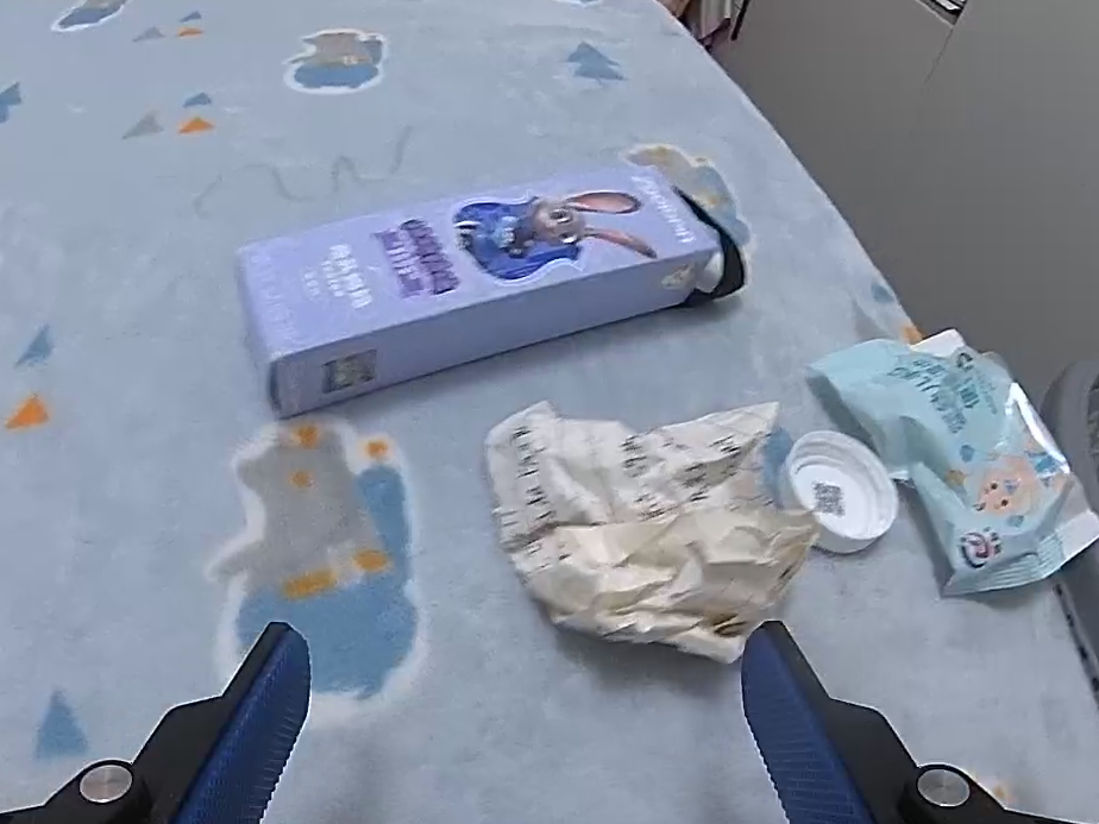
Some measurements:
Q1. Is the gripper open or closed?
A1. It is open.

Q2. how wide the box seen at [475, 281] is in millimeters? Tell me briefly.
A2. The box seen at [475, 281] measures 51 mm across.

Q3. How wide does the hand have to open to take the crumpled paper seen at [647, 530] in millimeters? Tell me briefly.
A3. The estimated width of the crumpled paper seen at [647, 530] is 50 mm.

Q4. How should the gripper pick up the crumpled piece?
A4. Close the jaws gently around its raised folds, since it is light and squashes easily.

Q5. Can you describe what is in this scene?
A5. A purple carton with a cartoon rabbit on it lies on a soft, light blue patterned fabric. Near it are a crumpled piece of printed paper, a round white cap and a light teal packet. The two jaws of a gripper show at the bottom of the view.

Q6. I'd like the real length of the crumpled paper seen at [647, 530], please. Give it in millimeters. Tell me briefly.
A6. End to end, the crumpled paper seen at [647, 530] spans about 82 mm.

